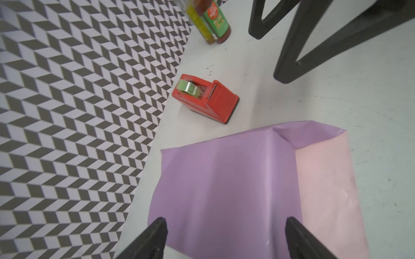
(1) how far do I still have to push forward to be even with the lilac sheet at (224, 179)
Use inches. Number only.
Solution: 2.6
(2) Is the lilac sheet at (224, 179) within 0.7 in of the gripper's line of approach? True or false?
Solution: False
